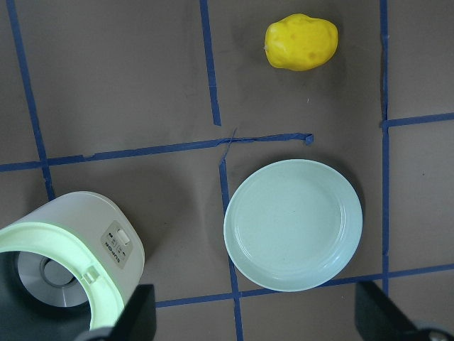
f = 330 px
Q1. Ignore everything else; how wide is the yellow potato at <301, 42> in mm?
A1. 90

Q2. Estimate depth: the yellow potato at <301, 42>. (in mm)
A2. 387

